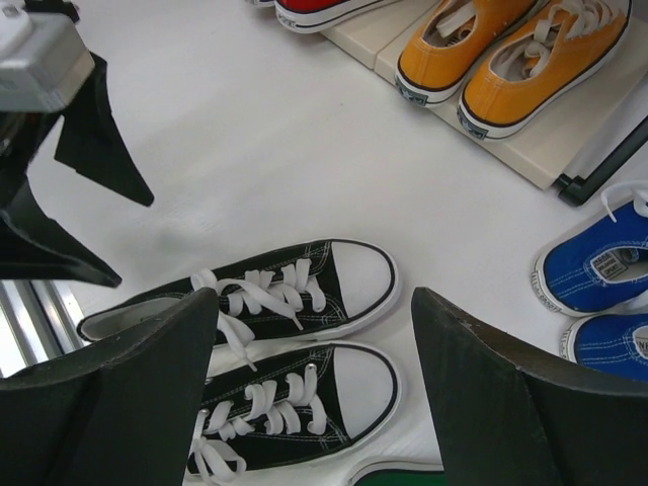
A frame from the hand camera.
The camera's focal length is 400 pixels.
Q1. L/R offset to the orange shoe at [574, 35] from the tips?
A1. 0.234 m to the right

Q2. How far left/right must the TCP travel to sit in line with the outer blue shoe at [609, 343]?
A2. 0.220 m to the right

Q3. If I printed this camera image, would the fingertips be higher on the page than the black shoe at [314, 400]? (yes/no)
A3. yes

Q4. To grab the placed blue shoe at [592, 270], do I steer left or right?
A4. right

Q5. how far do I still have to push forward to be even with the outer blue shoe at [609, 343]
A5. 0.053 m

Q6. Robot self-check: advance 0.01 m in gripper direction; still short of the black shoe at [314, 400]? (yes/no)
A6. yes

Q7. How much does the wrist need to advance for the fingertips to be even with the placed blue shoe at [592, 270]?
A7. 0.097 m

